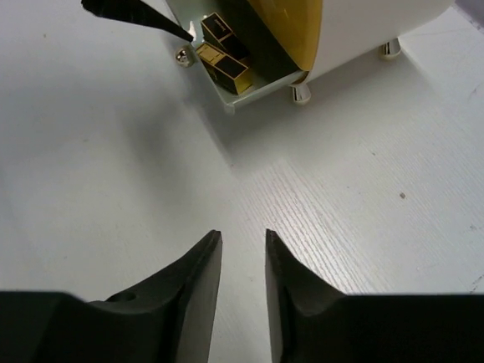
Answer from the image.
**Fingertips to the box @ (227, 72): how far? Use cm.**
~23.9 cm

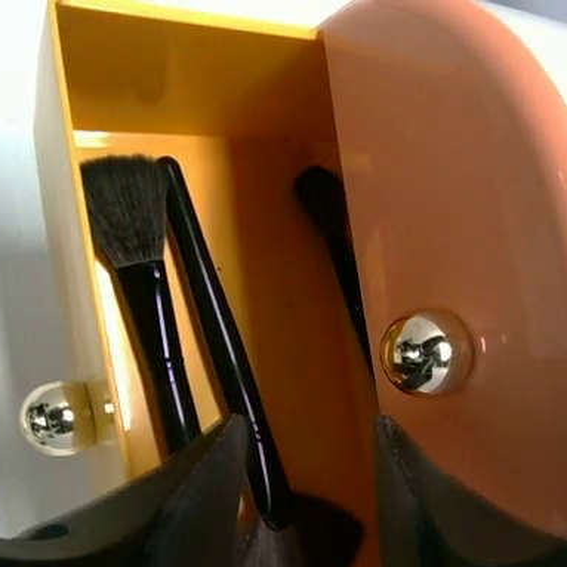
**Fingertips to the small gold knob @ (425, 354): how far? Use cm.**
~3.6 cm

